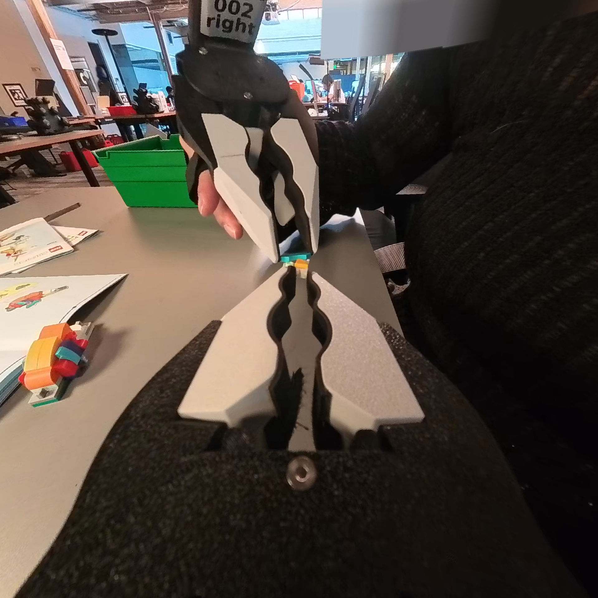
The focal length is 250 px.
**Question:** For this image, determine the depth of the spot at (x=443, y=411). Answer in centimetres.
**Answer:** 6.5cm

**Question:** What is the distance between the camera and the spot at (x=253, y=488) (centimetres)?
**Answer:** 4.7cm

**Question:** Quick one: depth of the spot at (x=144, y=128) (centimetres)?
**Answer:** 389.3cm

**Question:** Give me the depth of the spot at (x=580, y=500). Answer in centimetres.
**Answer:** 13.9cm

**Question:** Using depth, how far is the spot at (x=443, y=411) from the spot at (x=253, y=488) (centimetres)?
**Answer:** 5.0cm

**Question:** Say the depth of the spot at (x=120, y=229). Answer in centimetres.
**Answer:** 43.1cm

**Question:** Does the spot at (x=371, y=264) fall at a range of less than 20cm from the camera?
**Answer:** no

